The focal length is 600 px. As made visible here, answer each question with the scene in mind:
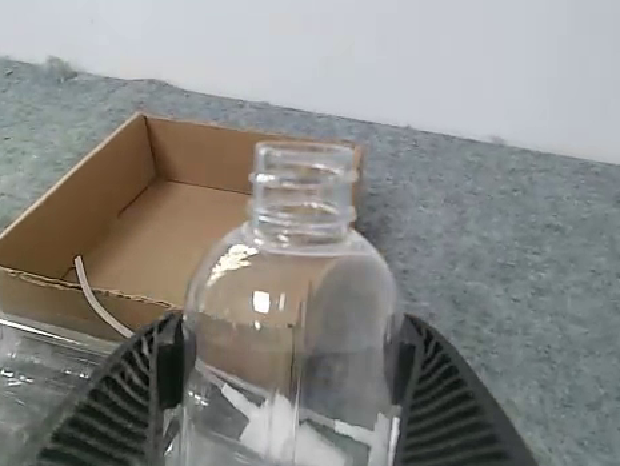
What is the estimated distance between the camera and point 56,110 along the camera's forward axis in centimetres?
50.4

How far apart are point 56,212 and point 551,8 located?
0.339m

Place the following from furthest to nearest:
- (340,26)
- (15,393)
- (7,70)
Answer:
(7,70) → (340,26) → (15,393)

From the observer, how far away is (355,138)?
471 mm

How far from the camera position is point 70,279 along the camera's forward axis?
340 mm

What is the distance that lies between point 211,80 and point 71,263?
0.240 m

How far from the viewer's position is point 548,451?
26.5cm

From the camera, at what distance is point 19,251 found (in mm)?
307

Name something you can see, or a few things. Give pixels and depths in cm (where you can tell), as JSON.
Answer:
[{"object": "upright clear bottle", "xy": [291, 287]}, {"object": "box", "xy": [164, 220], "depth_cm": 38.3}]

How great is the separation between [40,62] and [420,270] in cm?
43.7

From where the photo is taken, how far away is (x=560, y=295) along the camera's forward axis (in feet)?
1.112

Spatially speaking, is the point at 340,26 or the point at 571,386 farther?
the point at 340,26

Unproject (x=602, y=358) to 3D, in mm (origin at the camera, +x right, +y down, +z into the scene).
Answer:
(145, 62, 305)

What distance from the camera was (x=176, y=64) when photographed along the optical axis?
0.527 metres

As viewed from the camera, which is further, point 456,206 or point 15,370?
point 456,206

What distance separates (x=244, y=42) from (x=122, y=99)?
0.396 feet

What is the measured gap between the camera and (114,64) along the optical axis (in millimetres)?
550

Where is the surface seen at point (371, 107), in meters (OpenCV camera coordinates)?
(0.050, -0.103, 0.490)
